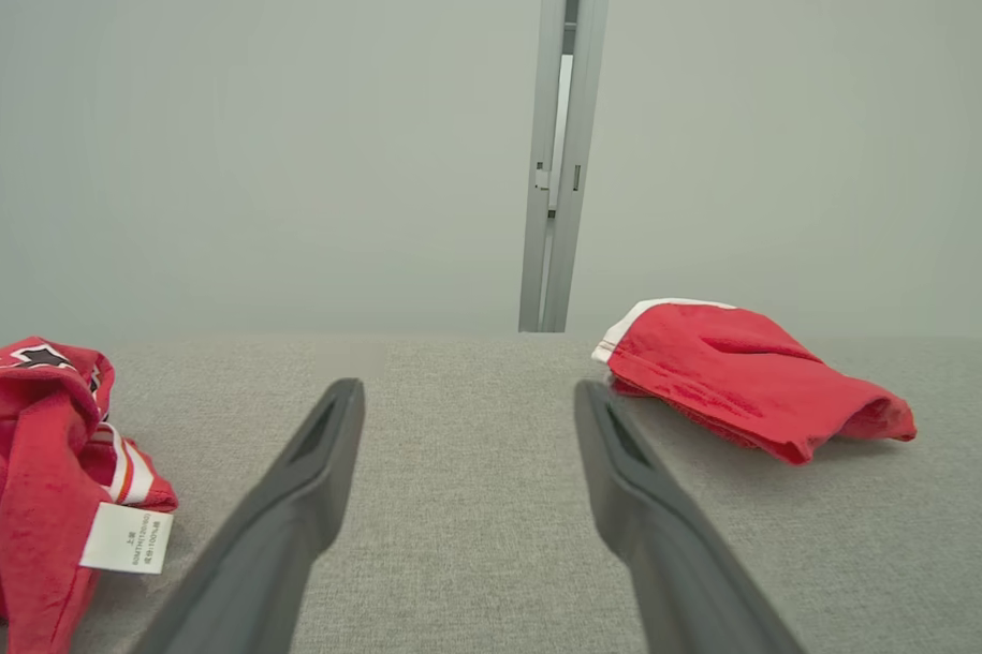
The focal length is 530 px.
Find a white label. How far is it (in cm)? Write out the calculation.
Location: (126, 545)
Opposite edges: (121, 570), (132, 508)
Apparent size = sqrt((132 - 121)^2 + (570 - 508)^2) = 63 px
Actual size: about 2.6 cm
Distance from the camera = focal length * actual size / apparent size = 530 * 2.6 / 63 = 21.9 cm
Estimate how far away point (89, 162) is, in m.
0.72
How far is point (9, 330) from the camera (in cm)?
81.9
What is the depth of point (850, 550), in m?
0.27
